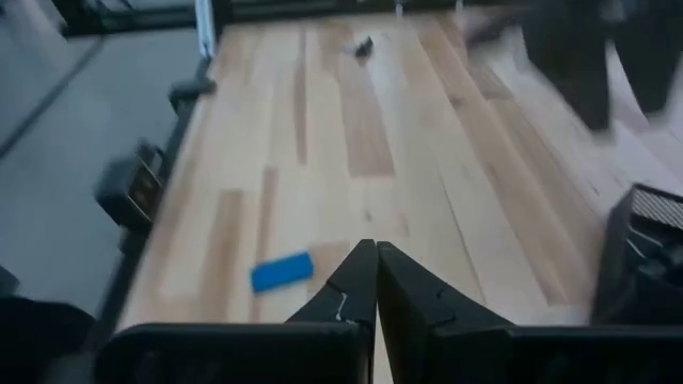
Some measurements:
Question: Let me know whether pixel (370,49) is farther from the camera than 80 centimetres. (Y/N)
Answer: N.

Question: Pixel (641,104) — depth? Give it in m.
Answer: 0.243

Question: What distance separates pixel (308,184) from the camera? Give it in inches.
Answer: 13.6

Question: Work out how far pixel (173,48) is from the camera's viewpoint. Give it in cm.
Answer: 56.8

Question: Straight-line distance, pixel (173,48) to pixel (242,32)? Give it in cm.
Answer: 11.7

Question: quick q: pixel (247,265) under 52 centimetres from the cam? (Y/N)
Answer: Y.

